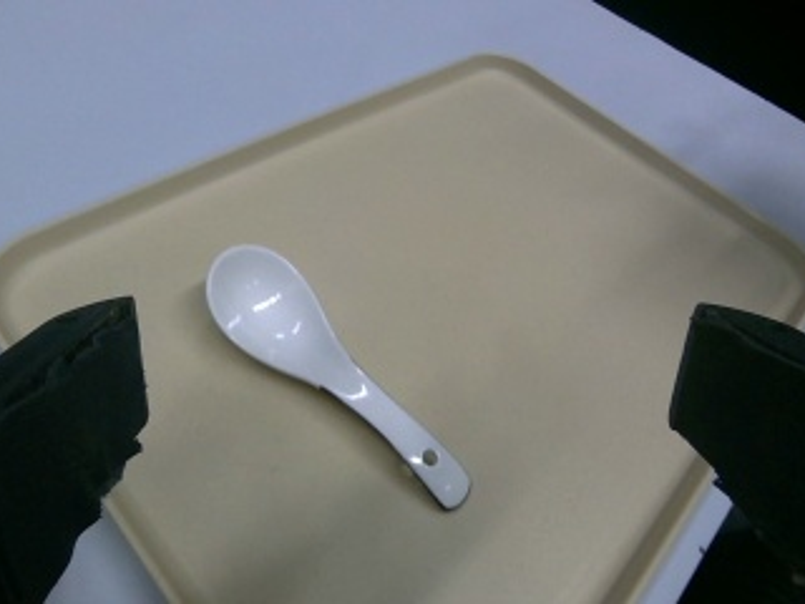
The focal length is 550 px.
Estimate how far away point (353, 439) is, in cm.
21.8
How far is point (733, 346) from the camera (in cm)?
7.4
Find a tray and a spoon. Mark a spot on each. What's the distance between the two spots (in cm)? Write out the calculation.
Tray: pixel (511, 247), depth ≈ 30.0 cm
Spoon: pixel (265, 308), depth ≈ 23.2 cm
Gap in the image plane ≈ 12.8 cm
Depth gap = 30.0 - 23.2 = 6.8 cm
Distance = sqrt(gap in the image plane^2 + depth gap^2) = sqrt(12.8^2 + 6.8^2) = 14.5 cm
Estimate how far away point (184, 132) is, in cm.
31.1
